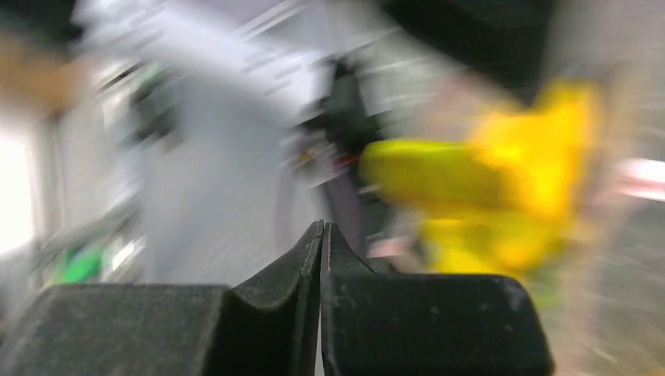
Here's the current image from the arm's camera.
1. Measured from the camera, is the spot at [279, 153] farther than the spot at [327, 99]?
A: No B: Yes
B
2. Please tell me whether the spot at [459, 268] or the spot at [467, 127] is farther from the camera.
A: the spot at [467, 127] B: the spot at [459, 268]
A
3. Depth estimate for the spot at [309, 196], please.
A: 28.7 inches B: 19.4 inches
B
4. Of the spot at [275, 204] and the spot at [70, 326], is the latter farther from the camera?
A: Yes B: No
B
